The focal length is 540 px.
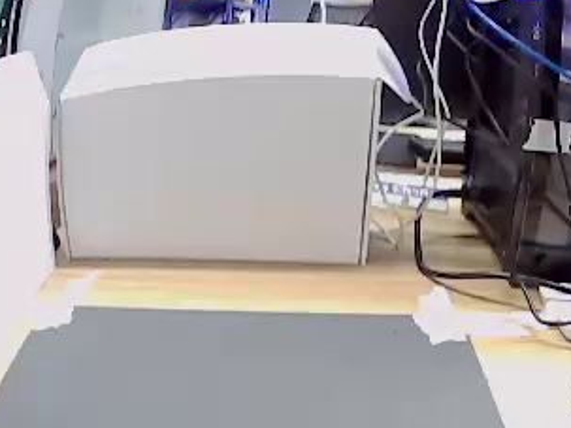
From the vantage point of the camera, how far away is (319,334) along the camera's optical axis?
41.2 cm

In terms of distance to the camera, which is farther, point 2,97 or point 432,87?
point 432,87

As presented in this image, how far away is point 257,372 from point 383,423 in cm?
9.9

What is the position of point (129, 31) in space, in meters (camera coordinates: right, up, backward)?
(-1.672, 1.918, -4.543)

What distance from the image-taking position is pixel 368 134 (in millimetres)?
470

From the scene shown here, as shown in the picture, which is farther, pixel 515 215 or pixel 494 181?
pixel 494 181

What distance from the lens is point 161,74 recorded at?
474 millimetres

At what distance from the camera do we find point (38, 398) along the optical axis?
328mm

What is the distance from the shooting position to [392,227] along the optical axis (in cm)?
62.2

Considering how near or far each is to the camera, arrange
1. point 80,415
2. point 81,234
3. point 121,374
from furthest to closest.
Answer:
1. point 81,234
2. point 121,374
3. point 80,415

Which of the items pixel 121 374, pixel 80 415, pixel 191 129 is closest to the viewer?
pixel 80 415

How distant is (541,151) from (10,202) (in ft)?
1.659

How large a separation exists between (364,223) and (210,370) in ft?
0.706

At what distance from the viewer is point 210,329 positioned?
16.63 inches

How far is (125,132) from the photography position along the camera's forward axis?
48.9 cm

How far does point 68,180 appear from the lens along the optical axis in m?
0.515

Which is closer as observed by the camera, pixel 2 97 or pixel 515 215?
pixel 2 97

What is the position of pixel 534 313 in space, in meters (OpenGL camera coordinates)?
(0.218, -0.085, -0.430)

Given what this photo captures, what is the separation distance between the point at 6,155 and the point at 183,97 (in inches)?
7.64

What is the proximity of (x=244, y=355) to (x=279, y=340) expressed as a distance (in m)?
0.033

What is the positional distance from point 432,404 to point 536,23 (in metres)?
0.345

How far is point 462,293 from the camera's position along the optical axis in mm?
471

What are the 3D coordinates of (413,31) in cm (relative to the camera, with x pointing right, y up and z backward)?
(13.8, 22.1, -57.0)
